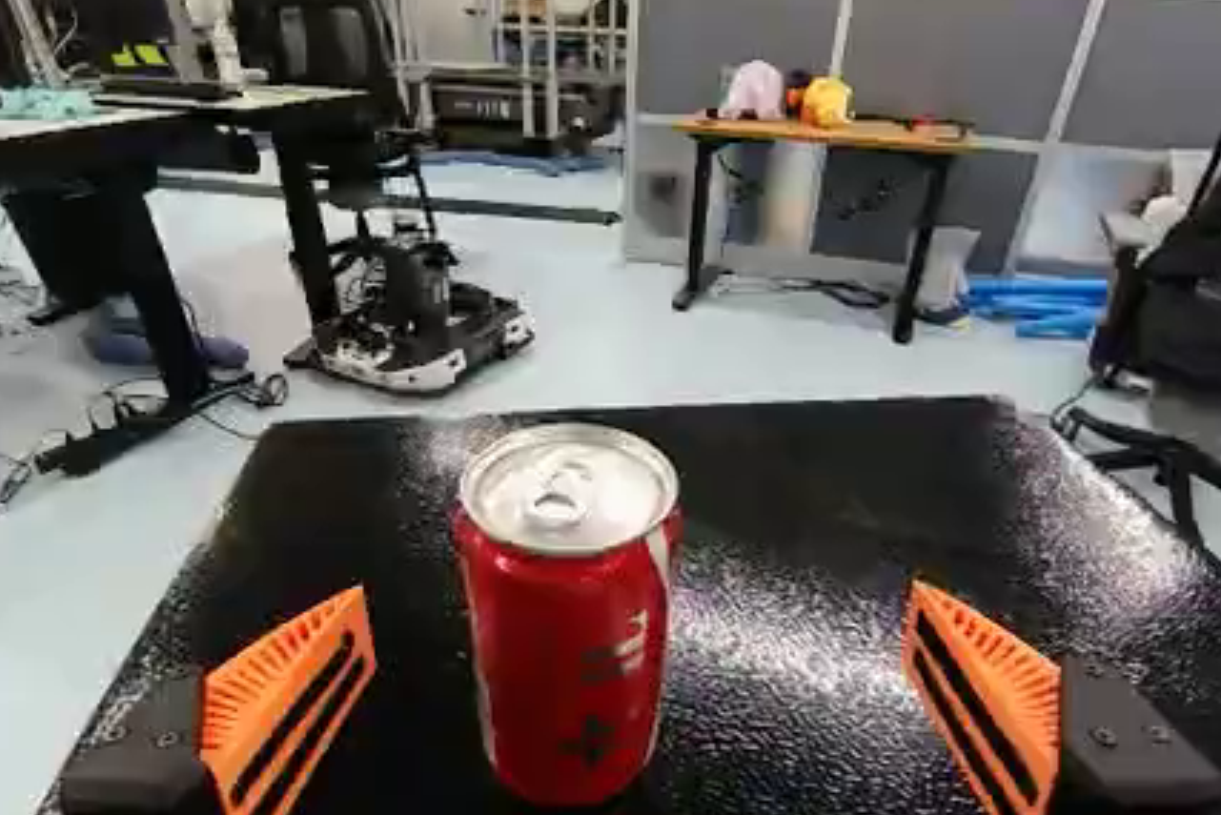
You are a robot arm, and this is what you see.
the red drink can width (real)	2.1 in
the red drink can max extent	4.6 in
